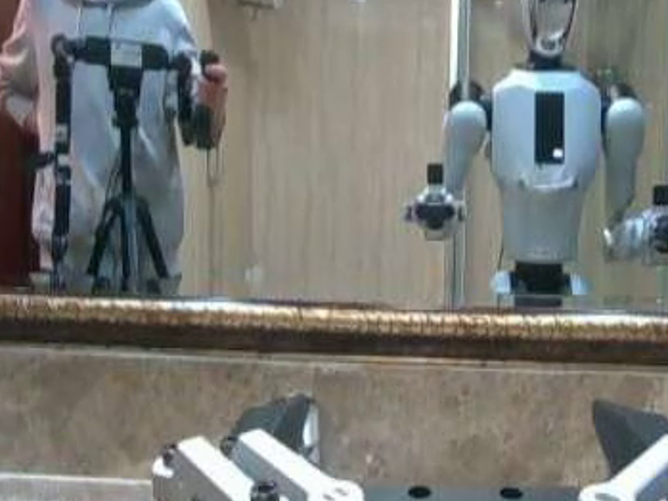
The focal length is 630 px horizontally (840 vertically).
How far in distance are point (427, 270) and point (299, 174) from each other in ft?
1.995

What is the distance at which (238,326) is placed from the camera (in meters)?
0.480

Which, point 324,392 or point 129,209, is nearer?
point 324,392

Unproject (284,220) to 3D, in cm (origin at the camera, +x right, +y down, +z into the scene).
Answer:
(-19.6, -9.5, 260.8)

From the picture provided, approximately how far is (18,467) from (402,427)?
11.17 inches

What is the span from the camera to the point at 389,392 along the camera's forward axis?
467mm

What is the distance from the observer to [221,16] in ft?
7.351

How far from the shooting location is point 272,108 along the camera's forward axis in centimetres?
260.7

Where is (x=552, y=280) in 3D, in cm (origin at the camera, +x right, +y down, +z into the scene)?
(30.5, 3.1, 84.2)

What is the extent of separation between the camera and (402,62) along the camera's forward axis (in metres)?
2.582

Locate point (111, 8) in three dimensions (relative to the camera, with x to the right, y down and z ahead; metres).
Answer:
(-0.327, -0.273, 0.971)

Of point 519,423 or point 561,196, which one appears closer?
point 519,423

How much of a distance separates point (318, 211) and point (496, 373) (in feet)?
7.088

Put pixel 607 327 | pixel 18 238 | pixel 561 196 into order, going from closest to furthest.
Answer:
pixel 607 327
pixel 561 196
pixel 18 238

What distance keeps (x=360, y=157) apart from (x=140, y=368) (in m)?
2.147

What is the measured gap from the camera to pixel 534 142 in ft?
2.738

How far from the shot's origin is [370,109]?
259.1cm

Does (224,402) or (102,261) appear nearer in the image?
(224,402)

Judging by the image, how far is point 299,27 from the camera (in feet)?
8.525

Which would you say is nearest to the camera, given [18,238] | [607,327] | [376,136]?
[607,327]

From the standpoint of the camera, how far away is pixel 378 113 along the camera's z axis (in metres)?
2.590

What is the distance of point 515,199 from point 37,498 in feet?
2.034

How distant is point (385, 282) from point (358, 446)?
203.5 centimetres
